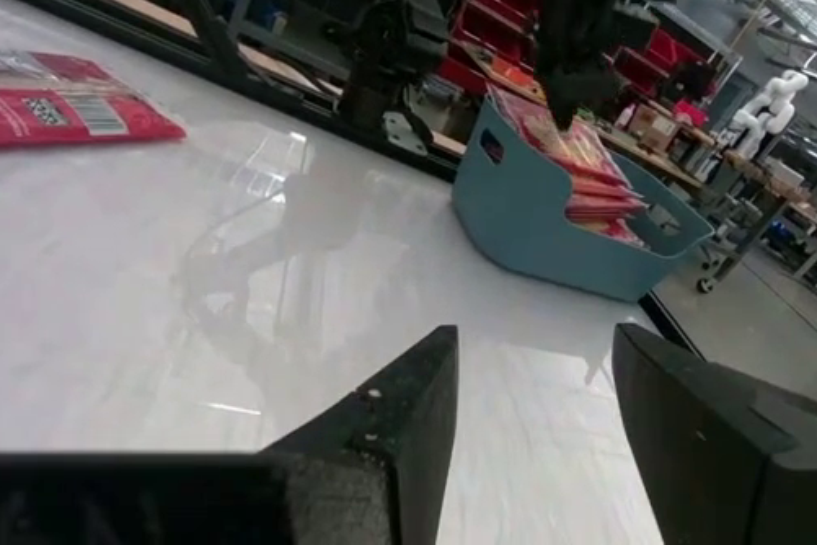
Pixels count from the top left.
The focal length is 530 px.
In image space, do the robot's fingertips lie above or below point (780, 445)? The robot's fingertips appear above point (780, 445) in the photo.
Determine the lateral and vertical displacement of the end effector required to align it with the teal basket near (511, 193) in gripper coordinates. The gripper should go 1.3 cm right and 6.1 cm down.
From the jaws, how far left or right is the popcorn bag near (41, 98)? 29.1 cm left, more or less.
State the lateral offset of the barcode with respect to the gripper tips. About 26.8 cm left, I think.
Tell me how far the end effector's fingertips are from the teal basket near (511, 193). Around 37.8 cm to the teal basket.
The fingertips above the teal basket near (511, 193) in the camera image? No.
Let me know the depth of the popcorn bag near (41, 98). 33.0 cm from the camera.
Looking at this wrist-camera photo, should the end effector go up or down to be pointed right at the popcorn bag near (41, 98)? Move up in the image.
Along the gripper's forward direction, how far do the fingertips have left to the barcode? Close to 26.4 cm.
